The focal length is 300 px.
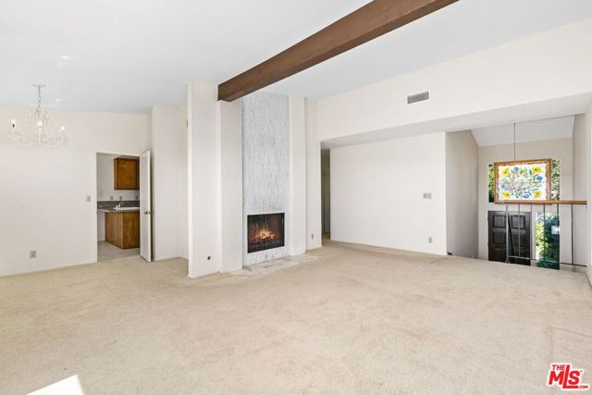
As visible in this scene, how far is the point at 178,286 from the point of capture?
13.0 feet

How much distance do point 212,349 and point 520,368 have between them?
2200 millimetres

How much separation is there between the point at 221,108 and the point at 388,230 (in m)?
4.06

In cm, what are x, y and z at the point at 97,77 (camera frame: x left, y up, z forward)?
(263, 159, 398)

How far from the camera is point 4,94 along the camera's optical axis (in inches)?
168

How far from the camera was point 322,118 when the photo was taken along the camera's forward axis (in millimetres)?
6227

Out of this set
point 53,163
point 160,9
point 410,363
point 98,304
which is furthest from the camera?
point 53,163

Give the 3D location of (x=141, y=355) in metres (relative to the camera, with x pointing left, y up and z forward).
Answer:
(1.17, -1.19, 2.27)

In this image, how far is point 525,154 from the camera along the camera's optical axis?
25.2ft

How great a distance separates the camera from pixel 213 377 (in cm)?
199

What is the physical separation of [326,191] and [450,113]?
5.28 m

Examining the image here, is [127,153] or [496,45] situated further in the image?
[127,153]

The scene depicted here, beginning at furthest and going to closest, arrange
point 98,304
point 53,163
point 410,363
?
point 53,163, point 98,304, point 410,363

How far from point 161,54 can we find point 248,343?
128 inches

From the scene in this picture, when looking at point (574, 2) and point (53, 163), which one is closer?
point (574, 2)

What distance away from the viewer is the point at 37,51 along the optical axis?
3229 mm

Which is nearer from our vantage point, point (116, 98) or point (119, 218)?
point (116, 98)

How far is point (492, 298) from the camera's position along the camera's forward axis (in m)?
3.34

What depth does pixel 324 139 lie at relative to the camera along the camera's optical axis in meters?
6.22

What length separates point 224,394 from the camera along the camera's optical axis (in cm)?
183

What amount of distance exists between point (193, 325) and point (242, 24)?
2919mm

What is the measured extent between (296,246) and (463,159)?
4.29 meters

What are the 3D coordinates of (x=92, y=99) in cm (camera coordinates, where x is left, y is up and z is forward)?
(322, 155, 477)
